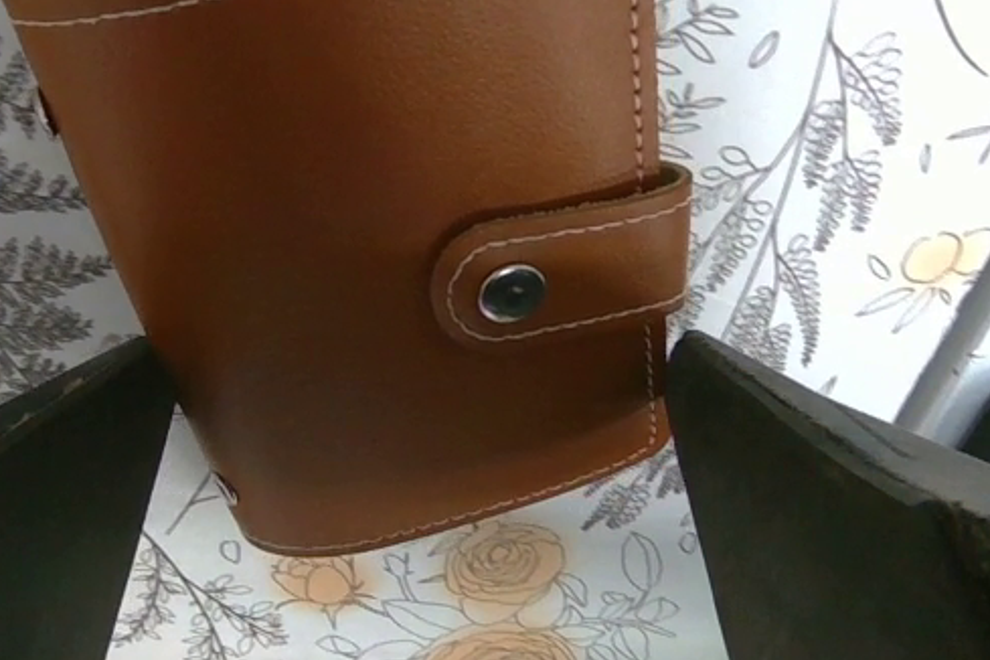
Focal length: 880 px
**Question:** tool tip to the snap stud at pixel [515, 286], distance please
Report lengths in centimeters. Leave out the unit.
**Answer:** 3.6

